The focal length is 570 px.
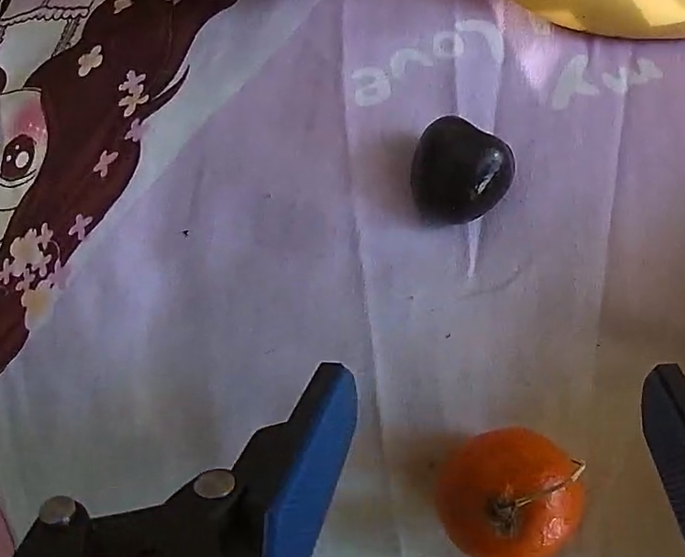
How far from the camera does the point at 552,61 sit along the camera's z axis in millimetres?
172

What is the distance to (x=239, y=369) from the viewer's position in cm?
16.7

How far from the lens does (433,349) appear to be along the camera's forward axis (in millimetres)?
158

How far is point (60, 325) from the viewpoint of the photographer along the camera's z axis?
18.2 centimetres

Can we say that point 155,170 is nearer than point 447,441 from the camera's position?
No

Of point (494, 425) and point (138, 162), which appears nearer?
point (494, 425)

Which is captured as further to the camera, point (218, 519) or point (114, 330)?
point (114, 330)

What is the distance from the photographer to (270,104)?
18.5 centimetres

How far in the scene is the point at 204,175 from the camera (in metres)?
0.184

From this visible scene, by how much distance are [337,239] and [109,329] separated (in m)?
0.084

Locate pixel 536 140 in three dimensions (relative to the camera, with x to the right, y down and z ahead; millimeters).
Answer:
(61, -44, 166)

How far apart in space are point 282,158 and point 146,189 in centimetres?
5.1

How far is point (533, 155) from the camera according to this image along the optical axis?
16.5 centimetres

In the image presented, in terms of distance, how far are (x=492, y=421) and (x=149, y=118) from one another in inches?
6.10

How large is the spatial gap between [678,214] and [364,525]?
13.5cm

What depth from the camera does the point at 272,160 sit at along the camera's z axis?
0.589ft

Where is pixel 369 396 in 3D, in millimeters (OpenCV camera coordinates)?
(7, 34, 158)

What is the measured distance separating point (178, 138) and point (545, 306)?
0.442 ft

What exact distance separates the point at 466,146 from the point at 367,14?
0.074 metres

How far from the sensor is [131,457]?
0.548 ft

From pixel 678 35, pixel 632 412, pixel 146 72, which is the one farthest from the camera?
pixel 146 72

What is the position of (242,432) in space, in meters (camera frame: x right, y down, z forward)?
(-0.031, 0.045, 0.163)

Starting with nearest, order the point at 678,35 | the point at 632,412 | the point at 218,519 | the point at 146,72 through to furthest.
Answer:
1. the point at 218,519
2. the point at 632,412
3. the point at 678,35
4. the point at 146,72
